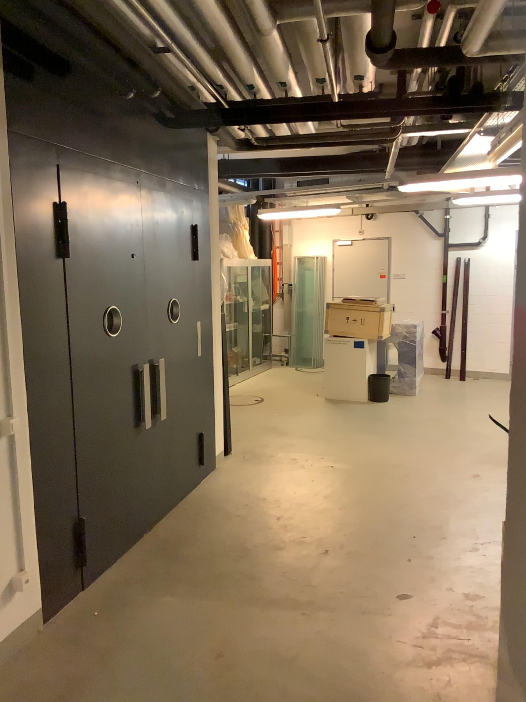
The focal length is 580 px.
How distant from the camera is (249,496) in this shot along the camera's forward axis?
15.6 ft

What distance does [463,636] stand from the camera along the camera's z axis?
2.94m

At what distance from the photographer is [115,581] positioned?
3.48 meters

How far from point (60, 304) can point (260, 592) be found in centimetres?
197

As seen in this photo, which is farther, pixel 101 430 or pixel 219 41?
pixel 101 430

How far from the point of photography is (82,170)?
2357 mm

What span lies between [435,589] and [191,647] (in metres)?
1.42

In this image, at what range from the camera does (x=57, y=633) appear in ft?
9.84

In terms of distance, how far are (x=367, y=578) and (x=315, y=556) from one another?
1.32ft

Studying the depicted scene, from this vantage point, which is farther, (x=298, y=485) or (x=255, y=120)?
(x=298, y=485)

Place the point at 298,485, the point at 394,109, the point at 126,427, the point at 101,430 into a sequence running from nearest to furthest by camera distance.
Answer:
the point at 394,109 < the point at 101,430 < the point at 126,427 < the point at 298,485

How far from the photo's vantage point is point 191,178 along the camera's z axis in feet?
7.44

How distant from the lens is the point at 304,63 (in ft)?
11.2

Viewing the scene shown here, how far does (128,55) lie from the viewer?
7.99 feet

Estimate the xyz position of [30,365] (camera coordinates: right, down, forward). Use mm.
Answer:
(-1160, 107, 2920)

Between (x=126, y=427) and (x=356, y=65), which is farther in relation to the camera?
(x=126, y=427)

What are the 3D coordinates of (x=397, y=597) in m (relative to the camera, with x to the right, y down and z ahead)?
(0.76, 1.42, 3.27)

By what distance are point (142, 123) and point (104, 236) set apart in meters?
1.33

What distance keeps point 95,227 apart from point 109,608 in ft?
7.06

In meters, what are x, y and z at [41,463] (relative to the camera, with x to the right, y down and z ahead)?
(-1.16, 0.63, 3.06)

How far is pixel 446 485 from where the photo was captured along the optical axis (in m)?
4.82

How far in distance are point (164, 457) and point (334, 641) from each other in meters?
2.00

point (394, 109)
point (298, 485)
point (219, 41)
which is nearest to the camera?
point (219, 41)
